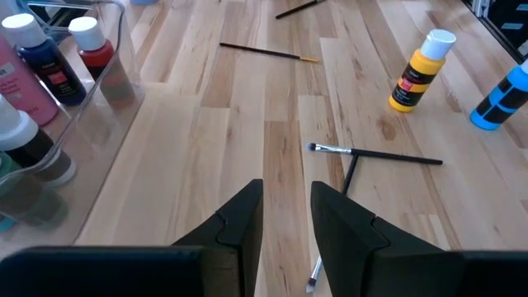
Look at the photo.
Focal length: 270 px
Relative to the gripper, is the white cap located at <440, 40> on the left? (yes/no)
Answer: No.
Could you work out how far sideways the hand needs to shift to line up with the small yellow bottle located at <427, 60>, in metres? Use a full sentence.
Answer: To be in line with the small yellow bottle located at <427, 60>, the fingertips should slide 0.167 metres right.
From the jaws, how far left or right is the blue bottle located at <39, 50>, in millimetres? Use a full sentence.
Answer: To be in line with the blue bottle located at <39, 50>, the fingertips should slide 245 millimetres left.
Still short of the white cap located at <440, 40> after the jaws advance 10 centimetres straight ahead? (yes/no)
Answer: Yes.
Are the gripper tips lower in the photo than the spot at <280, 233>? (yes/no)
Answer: No.
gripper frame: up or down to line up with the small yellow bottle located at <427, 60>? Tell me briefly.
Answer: The gripper should go up.
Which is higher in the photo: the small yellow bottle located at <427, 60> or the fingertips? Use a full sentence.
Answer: In the photo, the small yellow bottle located at <427, 60> appears higher than the fingertips.
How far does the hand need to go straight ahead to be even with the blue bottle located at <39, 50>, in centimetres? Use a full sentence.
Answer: Only counting the approach direction, the blue bottle located at <39, 50> is forward of the fingertip plane by 19.4 centimetres.
